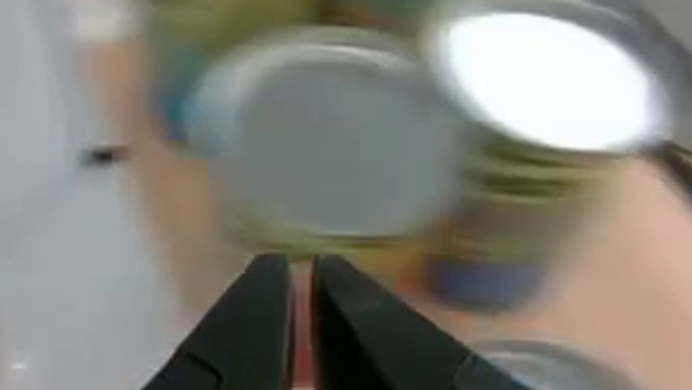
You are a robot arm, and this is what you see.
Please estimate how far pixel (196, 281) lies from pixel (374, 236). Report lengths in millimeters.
116 millimeters
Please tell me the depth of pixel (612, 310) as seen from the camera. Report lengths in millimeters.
299 millimeters
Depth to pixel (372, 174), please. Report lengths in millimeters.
197 millimeters
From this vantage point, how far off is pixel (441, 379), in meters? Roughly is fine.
0.07 meters
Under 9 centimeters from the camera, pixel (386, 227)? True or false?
False
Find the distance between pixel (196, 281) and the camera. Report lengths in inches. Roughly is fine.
11 inches
